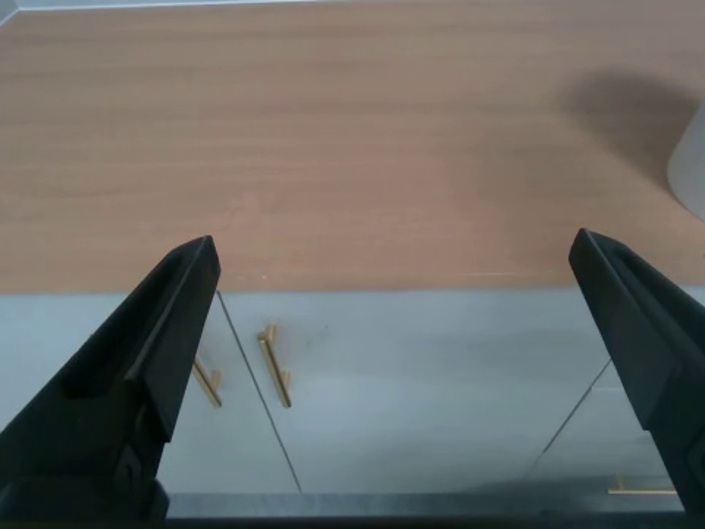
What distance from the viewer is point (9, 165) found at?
515 millimetres

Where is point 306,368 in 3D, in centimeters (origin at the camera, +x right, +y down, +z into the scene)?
(-5.2, 11.8, 54.5)

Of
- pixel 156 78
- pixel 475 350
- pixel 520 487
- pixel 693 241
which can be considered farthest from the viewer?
pixel 520 487

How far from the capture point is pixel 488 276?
15.39 inches

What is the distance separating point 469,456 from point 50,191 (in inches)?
28.83

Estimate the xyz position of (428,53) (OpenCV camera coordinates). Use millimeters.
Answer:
(105, -290, 660)

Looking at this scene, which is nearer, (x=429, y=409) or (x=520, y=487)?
(x=429, y=409)

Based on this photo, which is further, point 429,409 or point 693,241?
point 429,409

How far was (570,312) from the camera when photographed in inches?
17.18

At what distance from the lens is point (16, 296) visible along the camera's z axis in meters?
0.409

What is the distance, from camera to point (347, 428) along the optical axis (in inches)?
27.93

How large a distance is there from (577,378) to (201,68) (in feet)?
2.049

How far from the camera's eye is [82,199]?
1.545 feet

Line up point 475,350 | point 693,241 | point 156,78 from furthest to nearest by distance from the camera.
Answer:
1. point 156,78
2. point 475,350
3. point 693,241

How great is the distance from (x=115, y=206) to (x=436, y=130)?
342 millimetres

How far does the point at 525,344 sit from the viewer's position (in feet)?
1.630

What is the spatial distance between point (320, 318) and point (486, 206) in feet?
0.615

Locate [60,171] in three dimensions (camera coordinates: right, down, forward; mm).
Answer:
(-303, -97, 503)

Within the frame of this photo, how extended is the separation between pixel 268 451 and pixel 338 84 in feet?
1.952

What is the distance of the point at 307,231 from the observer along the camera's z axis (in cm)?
42.9

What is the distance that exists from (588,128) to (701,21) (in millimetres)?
397

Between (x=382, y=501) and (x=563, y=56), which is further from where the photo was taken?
(x=382, y=501)

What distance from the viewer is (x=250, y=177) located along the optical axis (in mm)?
484
